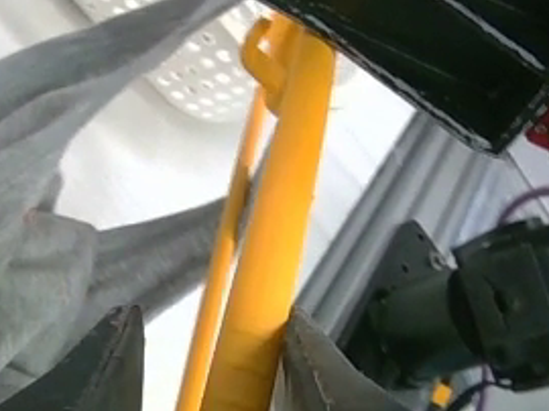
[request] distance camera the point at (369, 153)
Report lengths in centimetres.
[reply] Roughly 60.3 centimetres.
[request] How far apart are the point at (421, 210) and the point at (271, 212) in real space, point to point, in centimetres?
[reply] Roughly 49.5 centimetres.
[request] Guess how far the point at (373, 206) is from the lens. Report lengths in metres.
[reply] Roughly 0.580 metres.
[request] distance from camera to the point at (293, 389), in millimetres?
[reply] Roughly 103 millimetres.
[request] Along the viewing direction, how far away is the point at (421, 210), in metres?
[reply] Roughly 0.626 metres.
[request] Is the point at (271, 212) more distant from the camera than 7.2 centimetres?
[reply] Yep.
